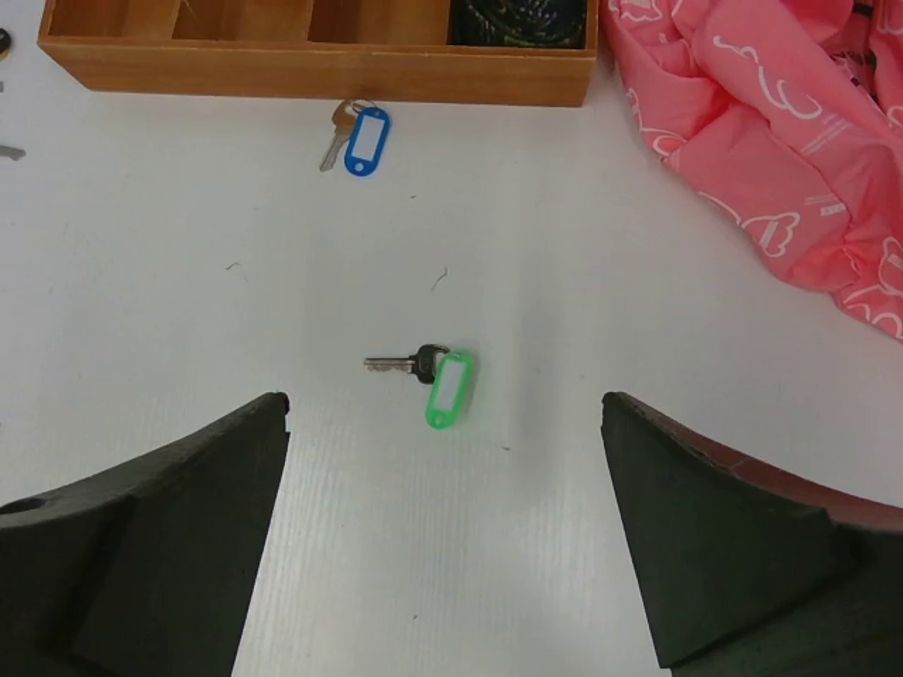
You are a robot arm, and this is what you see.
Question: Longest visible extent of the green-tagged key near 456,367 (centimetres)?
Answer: 4.8 cm.

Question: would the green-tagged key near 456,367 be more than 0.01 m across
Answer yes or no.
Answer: Yes.

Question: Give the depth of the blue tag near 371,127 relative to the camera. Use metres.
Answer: 0.364 m.

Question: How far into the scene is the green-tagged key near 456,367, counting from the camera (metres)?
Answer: 0.325 m.

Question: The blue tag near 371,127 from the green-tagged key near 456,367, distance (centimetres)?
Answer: 17.1 cm.

